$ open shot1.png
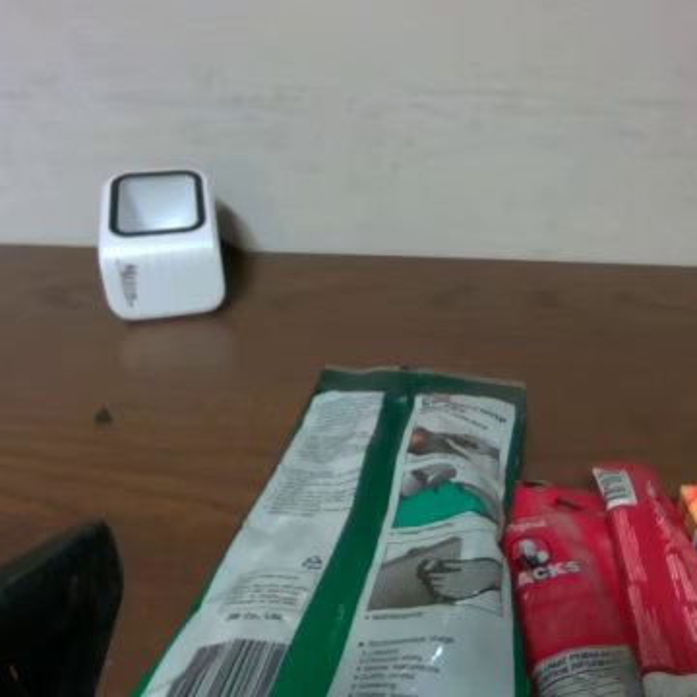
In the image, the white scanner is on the left.
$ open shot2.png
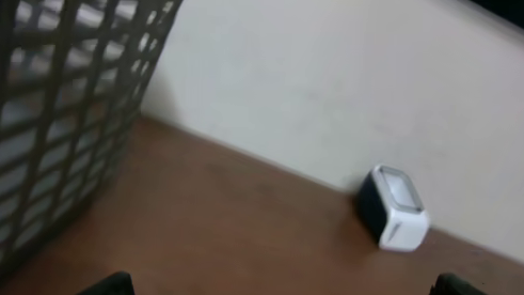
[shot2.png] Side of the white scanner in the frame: right.
